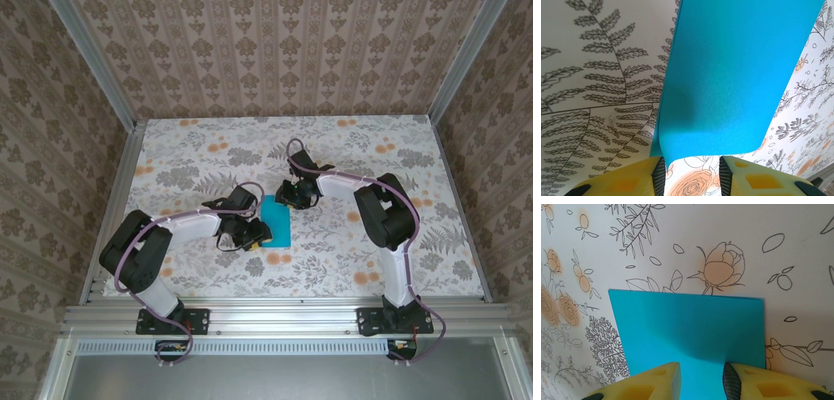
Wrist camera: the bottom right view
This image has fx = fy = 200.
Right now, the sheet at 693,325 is 0.022 metres from the gripper tips.
